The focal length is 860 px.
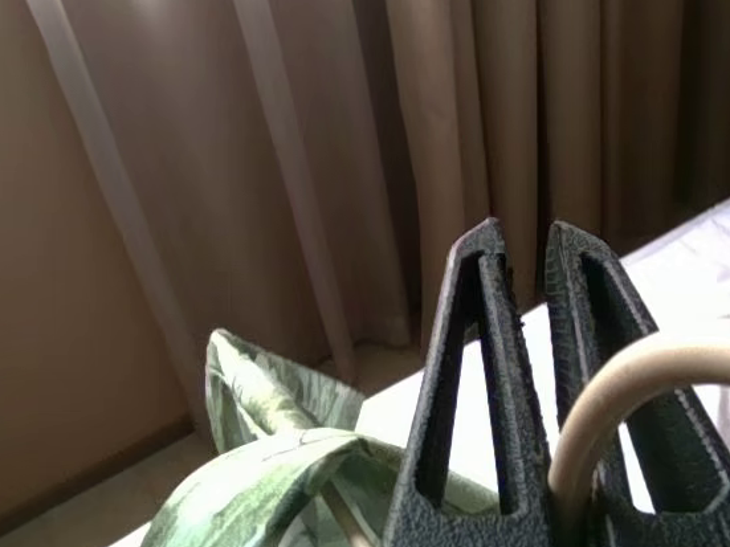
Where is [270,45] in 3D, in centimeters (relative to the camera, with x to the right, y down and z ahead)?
(-17.9, -44.6, 169.3)

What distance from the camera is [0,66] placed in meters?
1.527

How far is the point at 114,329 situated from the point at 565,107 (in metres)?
1.088

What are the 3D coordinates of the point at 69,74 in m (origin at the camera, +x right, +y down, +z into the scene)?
(-0.509, -0.346, 1.545)

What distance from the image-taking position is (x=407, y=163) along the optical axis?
76.57 inches

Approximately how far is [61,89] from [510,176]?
91.2cm

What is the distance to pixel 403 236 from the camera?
2028 mm

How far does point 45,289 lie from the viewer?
5.787 ft

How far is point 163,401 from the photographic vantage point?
80.69 inches

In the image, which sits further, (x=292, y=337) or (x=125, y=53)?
(x=292, y=337)

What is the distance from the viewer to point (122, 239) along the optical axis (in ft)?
5.940

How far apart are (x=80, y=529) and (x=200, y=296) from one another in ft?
1.853

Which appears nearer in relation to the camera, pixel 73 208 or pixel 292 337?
pixel 73 208

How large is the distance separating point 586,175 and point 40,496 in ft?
4.632

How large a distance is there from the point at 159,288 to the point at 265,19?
605 mm

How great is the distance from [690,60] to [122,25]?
1300 mm

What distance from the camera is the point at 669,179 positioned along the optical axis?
6.821ft

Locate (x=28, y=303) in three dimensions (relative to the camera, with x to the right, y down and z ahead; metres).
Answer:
(-0.659, 0.061, 1.760)

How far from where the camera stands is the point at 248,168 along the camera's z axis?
1853 mm

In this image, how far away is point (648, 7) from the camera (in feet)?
6.022
